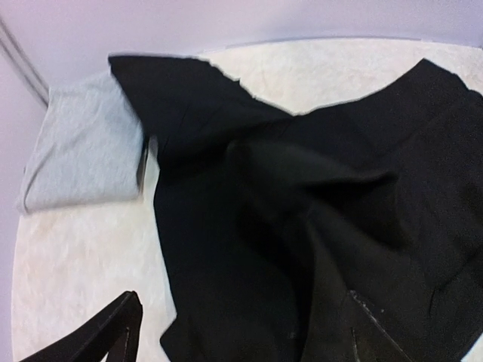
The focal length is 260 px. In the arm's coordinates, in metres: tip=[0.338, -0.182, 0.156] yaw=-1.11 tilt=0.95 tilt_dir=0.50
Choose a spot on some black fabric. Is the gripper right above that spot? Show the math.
Black fabric: at (321, 231)
Spot straight below the gripper: (250, 310)
Gap right in the image ≈ 0.055 m
Gap up in the image ≈ 0.055 m
Image right, in the arm's axes = (cos(yaw), sin(yaw)) = (cos(-1.11), sin(-1.11)) = (0.445, -0.896)
Image up, in the arm's axes = (-sin(yaw), cos(yaw)) = (0.896, 0.445)
Move = gap right × image right + gap up × image up = 0.055 × (0.445, -0.896) + 0.055 × (0.896, 0.445) = (0.074, -0.025) m
Target = tip + move = (0.338, -0.182) + (0.074, -0.025) = (0.412, -0.207) m
Distance to move = √(0.074² + (-0.025)²) = 0.078 m
Lined up (within 0.02 m)? 0.078 ≥ 0.02, so no
